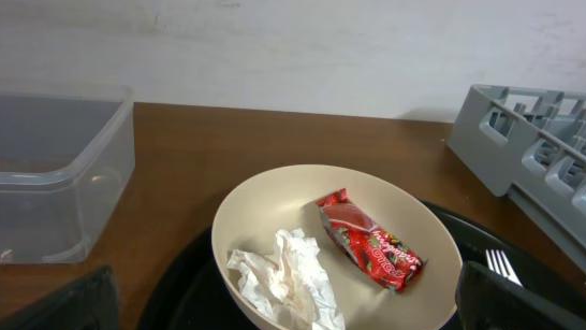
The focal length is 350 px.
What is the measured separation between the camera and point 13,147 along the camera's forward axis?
403mm

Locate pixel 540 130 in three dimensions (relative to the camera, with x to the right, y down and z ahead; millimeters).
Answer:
(288, -40, 404)

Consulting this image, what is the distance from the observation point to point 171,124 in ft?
1.751

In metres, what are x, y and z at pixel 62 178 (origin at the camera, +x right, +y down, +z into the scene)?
(-0.159, 0.010, 0.239)

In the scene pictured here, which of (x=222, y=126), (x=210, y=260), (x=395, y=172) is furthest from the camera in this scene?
(x=222, y=126)

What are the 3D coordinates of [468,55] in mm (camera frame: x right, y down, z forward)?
(301, -188, 593)

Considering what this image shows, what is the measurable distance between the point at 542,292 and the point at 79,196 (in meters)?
0.402

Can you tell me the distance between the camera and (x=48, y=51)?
530 millimetres

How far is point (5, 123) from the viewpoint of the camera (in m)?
0.386

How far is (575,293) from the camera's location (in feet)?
1.032

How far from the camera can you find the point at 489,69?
2.006ft

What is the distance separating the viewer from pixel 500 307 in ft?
0.252

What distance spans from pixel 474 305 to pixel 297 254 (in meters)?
0.181

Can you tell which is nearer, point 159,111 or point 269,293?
point 269,293

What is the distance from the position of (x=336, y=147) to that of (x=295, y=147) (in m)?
0.063

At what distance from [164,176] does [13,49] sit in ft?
1.156

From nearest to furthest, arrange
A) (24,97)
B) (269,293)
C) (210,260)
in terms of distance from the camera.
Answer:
(269,293) < (210,260) < (24,97)

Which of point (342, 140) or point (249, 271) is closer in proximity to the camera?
point (249, 271)

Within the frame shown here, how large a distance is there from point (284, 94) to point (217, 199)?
0.274 metres

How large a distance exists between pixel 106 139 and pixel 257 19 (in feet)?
1.098

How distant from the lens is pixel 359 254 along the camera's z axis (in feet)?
0.997

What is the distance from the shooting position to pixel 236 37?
544mm

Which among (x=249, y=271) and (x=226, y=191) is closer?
(x=249, y=271)
